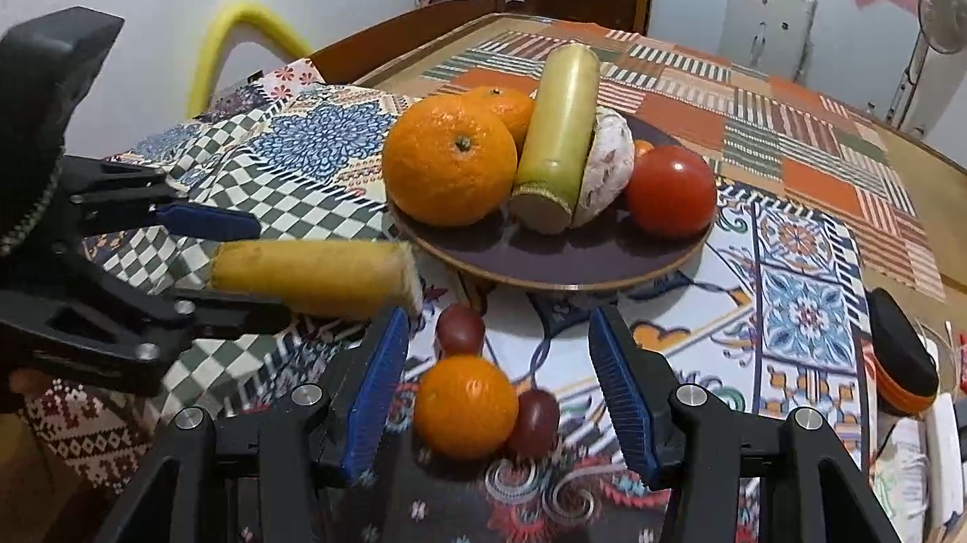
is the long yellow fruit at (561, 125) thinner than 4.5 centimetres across Yep.
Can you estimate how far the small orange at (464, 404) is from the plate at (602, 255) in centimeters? roughly 11.3 centimetres
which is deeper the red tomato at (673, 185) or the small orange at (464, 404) My answer is the red tomato.
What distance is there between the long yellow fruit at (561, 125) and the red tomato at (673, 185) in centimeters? Best guess: 6.6 centimetres.
